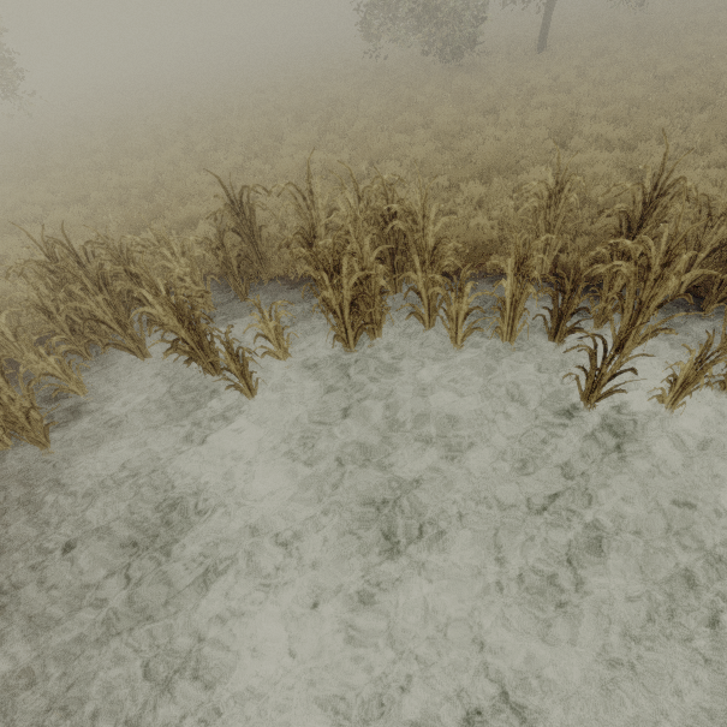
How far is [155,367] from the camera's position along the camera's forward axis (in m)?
6.17

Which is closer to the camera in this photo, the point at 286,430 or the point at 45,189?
the point at 286,430

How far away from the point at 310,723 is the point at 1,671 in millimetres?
2859

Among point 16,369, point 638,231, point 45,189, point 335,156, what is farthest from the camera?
point 45,189

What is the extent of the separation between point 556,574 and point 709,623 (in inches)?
45.0

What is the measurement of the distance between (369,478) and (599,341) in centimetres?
363

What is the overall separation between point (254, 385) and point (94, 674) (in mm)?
3382

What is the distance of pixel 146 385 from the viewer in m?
5.91

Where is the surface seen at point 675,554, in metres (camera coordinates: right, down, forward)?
(2.83, 1.73, 3.41)

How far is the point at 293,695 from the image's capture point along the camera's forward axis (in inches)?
122

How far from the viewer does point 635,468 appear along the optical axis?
13.1ft

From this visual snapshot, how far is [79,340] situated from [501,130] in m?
11.3

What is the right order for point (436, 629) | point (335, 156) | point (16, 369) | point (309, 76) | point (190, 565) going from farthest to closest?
1. point (309, 76)
2. point (335, 156)
3. point (16, 369)
4. point (190, 565)
5. point (436, 629)

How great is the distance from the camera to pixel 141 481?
4.70m

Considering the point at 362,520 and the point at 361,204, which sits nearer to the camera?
the point at 362,520

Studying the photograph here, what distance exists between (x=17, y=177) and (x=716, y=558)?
70.1ft

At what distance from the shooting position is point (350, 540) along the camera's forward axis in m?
3.89

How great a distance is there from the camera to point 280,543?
156 inches

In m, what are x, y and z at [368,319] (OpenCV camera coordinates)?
(0.07, -0.62, 5.43)

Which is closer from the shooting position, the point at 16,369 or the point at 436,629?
the point at 436,629

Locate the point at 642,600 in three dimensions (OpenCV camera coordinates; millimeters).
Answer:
(2385, 2026, 3215)
